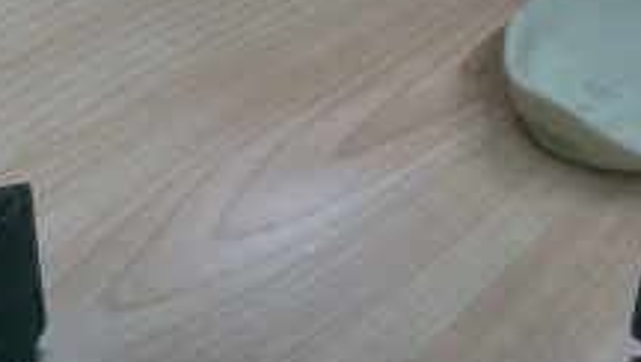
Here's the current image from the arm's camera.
which one closer to camera, pixel [45, 351] or pixel [497, 25]? pixel [45, 351]
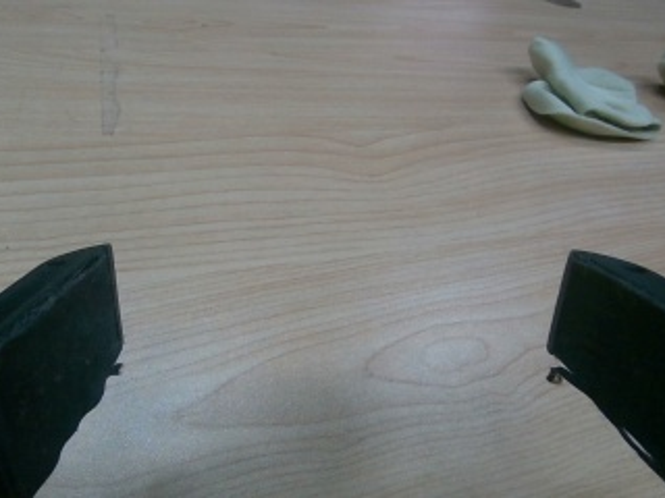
which one closer to camera, pixel [427, 366] or pixel [227, 133]? pixel [427, 366]
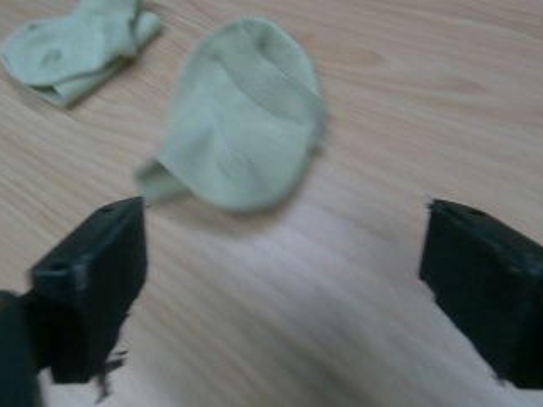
which one closer to camera, pixel [504, 319] or pixel [333, 97]? pixel [504, 319]
